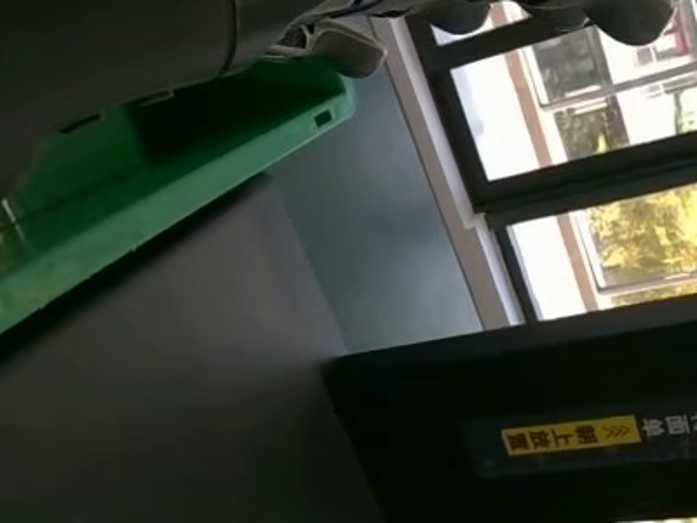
Need depth of the point at x=243, y=497 from the camera. Give it in inches. 17.3 inches
Work out how far the point at x=326, y=358 is from the point at x=157, y=485. Give it in inches. 7.5 inches
Let me know the depth of the point at x=152, y=426. Give it in inches. 15.3 inches
